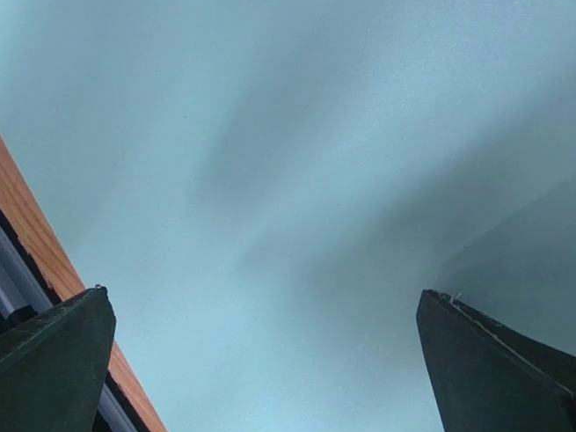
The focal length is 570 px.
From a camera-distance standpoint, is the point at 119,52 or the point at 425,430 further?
the point at 119,52

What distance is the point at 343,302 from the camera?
168 mm

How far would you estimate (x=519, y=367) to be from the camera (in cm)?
9.4

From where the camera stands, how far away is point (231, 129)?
0.17m

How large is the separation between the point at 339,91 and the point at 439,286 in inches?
2.29

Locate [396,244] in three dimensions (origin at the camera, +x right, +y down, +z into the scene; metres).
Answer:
(0.029, 0.008, 0.154)

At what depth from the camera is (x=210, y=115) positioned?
7.01 inches

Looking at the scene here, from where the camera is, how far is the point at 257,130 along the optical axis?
0.557ft

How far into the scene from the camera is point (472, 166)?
0.453 ft

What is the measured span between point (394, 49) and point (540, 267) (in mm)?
63

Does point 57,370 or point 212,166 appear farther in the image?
point 212,166

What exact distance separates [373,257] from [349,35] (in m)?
0.06

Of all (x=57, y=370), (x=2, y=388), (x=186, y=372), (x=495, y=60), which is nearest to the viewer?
(x=2, y=388)

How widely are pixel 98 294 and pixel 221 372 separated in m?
0.08

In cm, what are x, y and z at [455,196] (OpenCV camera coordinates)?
(4.1, -0.5, 14.2)

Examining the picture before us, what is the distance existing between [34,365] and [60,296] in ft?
0.53

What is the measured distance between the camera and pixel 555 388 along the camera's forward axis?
8.2 cm

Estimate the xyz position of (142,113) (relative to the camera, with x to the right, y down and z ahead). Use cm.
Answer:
(-5.0, -3.5, 19.4)

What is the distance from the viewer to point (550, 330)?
5.41 inches

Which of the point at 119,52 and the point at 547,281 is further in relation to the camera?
the point at 119,52

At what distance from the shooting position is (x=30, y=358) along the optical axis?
0.10 meters

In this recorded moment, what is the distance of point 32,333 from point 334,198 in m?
0.09

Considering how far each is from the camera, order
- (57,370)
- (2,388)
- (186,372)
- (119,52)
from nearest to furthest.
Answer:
(2,388)
(57,370)
(119,52)
(186,372)
